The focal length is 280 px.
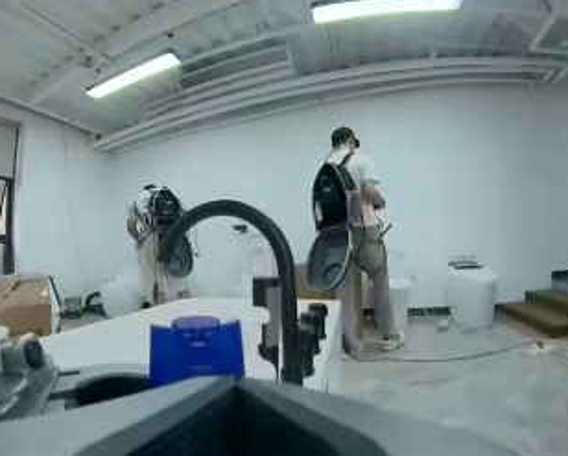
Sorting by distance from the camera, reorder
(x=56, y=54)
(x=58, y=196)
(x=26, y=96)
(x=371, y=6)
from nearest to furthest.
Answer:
(x=371, y=6) → (x=56, y=54) → (x=26, y=96) → (x=58, y=196)

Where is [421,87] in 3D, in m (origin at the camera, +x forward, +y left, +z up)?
(2.797, -1.522, 1.524)

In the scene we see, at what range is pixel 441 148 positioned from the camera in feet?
8.99

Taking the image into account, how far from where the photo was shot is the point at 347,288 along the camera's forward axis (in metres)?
1.97

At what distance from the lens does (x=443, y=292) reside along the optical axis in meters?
2.68

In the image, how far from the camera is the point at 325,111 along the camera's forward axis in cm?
303.3

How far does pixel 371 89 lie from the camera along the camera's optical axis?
9.248 feet

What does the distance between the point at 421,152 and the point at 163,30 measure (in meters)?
2.66

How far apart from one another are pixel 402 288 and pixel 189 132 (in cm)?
307.0

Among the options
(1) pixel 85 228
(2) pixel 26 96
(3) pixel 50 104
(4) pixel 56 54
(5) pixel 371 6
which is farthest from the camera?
(1) pixel 85 228

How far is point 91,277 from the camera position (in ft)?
10.62

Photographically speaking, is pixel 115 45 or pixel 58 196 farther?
pixel 58 196

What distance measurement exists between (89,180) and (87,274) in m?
1.33

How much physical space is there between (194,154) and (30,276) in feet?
7.75

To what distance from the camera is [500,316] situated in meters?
2.33

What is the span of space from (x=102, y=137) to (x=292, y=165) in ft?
9.06

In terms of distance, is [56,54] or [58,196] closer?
[56,54]

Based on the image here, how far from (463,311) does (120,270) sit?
4.28m

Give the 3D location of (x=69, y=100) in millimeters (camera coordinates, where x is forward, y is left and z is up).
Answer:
(2641, 2545, 1602)

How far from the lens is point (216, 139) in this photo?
333.1 cm

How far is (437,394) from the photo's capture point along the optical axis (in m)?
1.33

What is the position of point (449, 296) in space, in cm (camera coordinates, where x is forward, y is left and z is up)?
(248.1, -159.2, -63.1)

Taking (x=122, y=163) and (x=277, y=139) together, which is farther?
(x=122, y=163)
